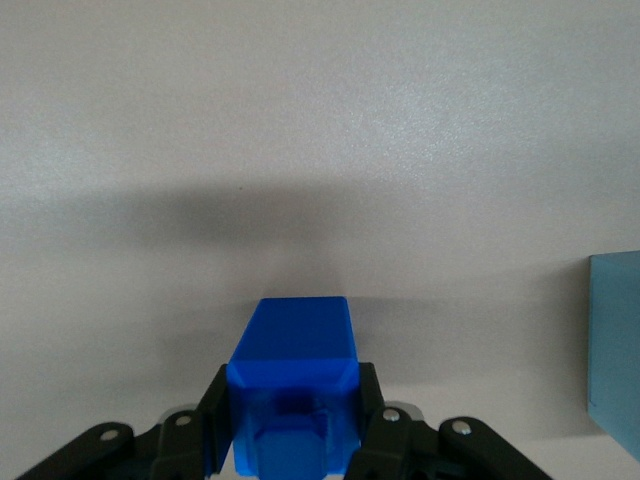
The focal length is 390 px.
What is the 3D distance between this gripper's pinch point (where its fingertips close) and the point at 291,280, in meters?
0.054

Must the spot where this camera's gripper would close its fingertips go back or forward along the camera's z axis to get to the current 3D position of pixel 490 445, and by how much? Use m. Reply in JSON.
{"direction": "back", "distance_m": 0.063}

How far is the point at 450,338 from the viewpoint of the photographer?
0.665ft

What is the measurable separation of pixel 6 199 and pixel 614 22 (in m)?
0.302

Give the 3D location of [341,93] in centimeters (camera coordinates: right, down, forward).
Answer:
(0.8, -6.9, 18.1)

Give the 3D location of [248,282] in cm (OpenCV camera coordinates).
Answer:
(-3.9, 2.1, 19.8)

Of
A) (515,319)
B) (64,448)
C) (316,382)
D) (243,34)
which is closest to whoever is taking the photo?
(64,448)

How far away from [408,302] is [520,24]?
141 millimetres

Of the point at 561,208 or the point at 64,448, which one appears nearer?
the point at 64,448

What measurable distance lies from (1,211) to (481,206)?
0.240 m

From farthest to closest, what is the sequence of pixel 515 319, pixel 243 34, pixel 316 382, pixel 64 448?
pixel 515 319, pixel 243 34, pixel 316 382, pixel 64 448

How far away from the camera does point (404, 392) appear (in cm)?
20.9

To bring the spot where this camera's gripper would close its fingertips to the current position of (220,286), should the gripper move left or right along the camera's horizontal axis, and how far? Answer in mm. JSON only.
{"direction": "left", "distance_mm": 44}

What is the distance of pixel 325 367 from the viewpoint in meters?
0.133

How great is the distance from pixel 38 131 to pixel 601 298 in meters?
0.288

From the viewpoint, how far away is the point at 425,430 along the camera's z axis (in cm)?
10.6

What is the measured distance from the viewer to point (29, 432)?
8.42 inches

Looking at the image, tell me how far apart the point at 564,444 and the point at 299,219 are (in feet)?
0.637

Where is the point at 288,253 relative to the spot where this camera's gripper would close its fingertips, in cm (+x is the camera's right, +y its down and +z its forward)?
(-0.8, -4.7, 4.0)

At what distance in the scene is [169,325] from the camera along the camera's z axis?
0.202 meters

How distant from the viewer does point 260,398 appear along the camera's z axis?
5.07 inches

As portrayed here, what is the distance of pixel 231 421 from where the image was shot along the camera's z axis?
5.19 inches

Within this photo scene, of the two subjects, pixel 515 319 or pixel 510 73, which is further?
pixel 515 319

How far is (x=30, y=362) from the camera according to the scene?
206mm

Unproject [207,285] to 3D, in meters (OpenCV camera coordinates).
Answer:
(-0.060, 0.023, 0.198)

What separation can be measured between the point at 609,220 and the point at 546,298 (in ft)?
0.162

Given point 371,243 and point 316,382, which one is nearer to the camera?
point 316,382
